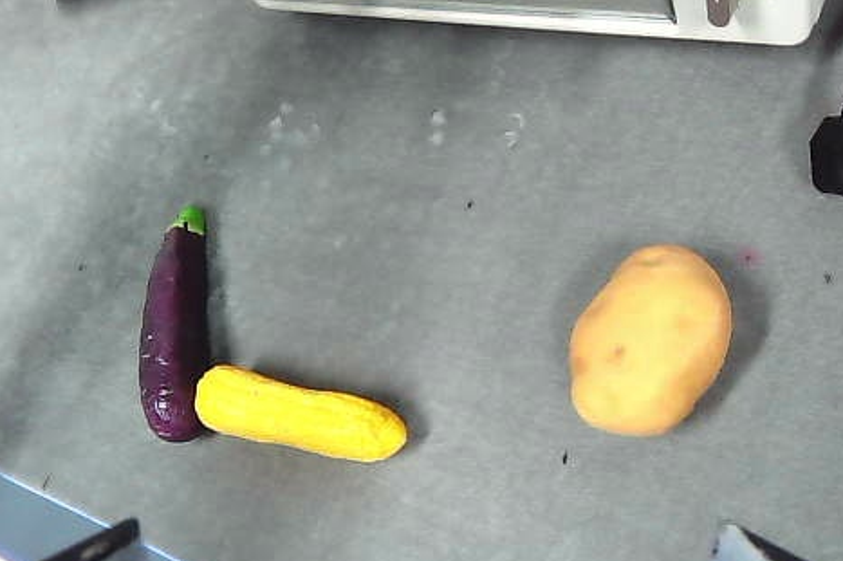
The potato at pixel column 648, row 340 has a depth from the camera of 35.2 centimeters.
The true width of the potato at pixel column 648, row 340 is 8.8 centimeters.
